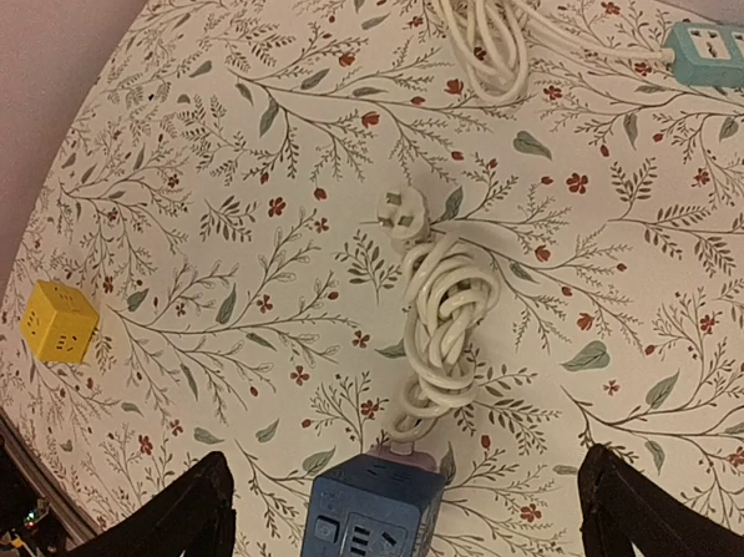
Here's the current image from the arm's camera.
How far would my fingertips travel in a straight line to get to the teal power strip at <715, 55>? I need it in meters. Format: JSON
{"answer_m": 0.382}
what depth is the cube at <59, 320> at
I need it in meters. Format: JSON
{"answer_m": 0.306}
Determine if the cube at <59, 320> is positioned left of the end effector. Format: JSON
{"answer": true}
